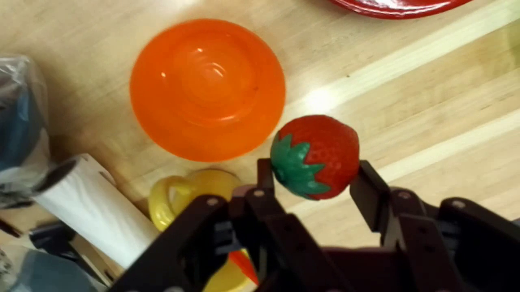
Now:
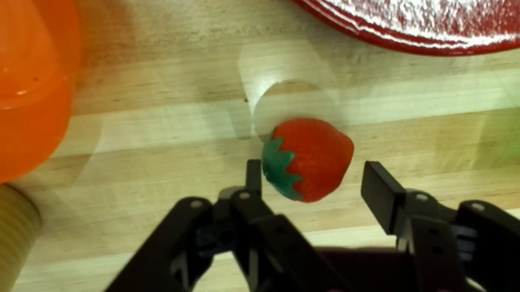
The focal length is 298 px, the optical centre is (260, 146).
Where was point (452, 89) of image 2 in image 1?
[472, 23]
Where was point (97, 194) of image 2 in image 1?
hidden
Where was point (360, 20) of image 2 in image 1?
[401, 10]
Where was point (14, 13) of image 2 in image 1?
[237, 72]
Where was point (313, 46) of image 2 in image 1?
[377, 32]
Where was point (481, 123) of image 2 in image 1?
[503, 36]
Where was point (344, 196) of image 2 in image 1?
[427, 119]
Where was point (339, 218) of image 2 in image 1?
[429, 138]
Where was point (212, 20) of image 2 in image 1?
[323, 40]
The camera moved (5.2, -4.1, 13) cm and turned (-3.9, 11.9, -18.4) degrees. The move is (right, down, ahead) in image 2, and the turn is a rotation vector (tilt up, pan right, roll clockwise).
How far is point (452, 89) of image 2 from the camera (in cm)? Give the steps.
In image 1: (472, 23)
Lens distortion: small
Without the rotation = (472, 23) rotated by (3.9, -11.9, 18.4) degrees = (421, 73)
Shift in x = 421 − 452 = -31 px
Pixels from centre = 421 − 260 = 161 px
Depth = (focal length × move right − pixels from centre × move ahead) ÷ shift = (298 × 5.2 − 161 × 13) ÷ (-31) = (1549.6 − 2093) ÷ (-31) = -543.4 ÷ (-31) = 17.5 cm
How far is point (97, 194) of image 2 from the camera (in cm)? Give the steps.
In image 1: hidden, so can't triangulate
Depth by eye ≈ 19.6 cm
